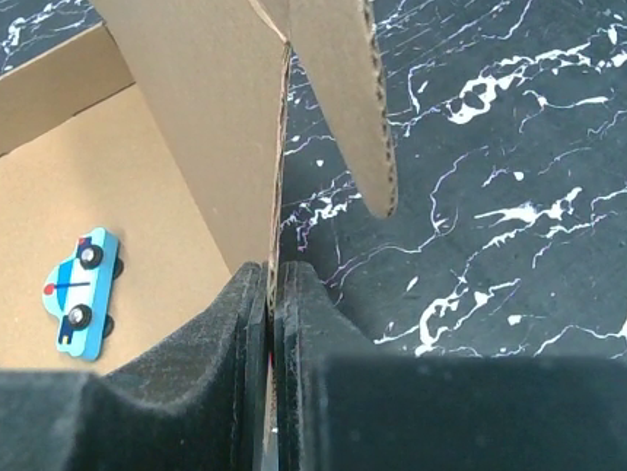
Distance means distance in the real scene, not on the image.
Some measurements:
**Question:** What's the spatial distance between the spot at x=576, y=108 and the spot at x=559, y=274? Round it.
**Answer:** ~11 centimetres

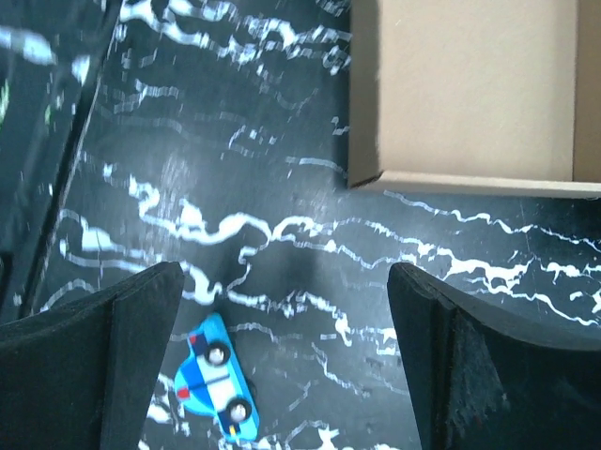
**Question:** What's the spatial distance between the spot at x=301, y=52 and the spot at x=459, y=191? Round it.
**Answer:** ~14 centimetres

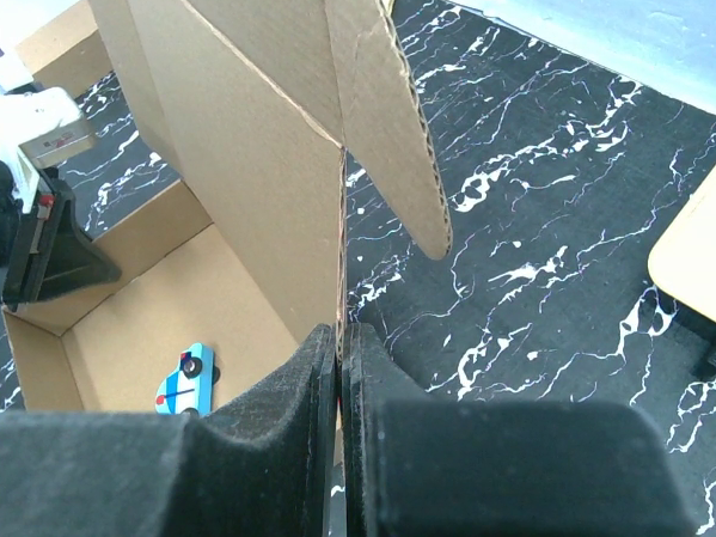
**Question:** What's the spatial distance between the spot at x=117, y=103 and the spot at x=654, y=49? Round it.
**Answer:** ~59 centimetres

